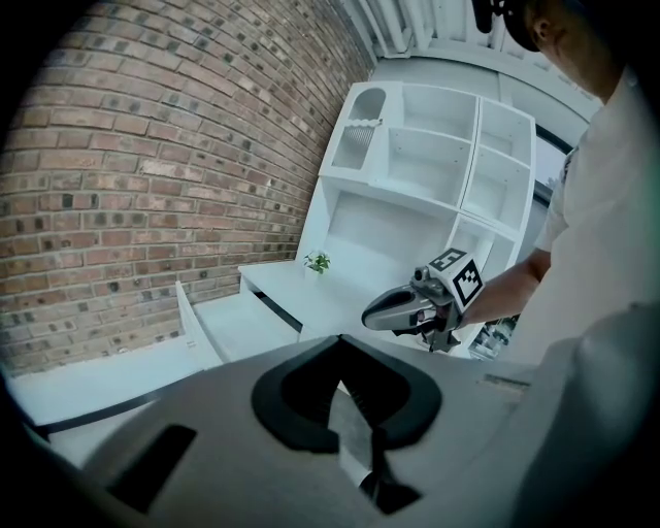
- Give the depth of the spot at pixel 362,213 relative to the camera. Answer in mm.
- It's 972 millimeters away.
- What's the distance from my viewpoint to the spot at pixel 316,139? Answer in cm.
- It's 80.1 centimeters away.
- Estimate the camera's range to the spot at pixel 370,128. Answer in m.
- Roughly 0.624 meters.
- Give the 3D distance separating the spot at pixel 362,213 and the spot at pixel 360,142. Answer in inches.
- Looks like 16.7 inches.
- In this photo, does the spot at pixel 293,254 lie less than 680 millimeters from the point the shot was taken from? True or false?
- False
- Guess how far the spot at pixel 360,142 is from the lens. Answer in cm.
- 71.3 centimeters or so.
